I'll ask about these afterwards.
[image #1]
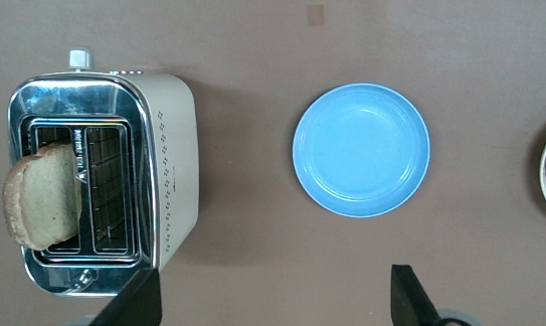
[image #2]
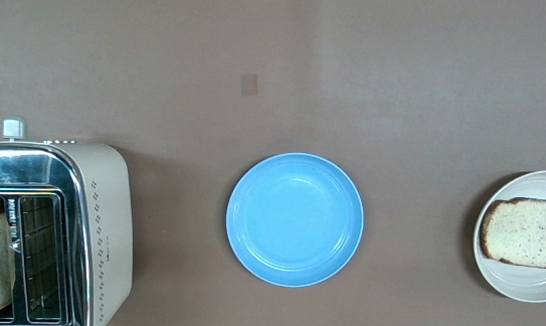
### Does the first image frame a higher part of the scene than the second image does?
No.

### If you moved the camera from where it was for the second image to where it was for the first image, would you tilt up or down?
Down.

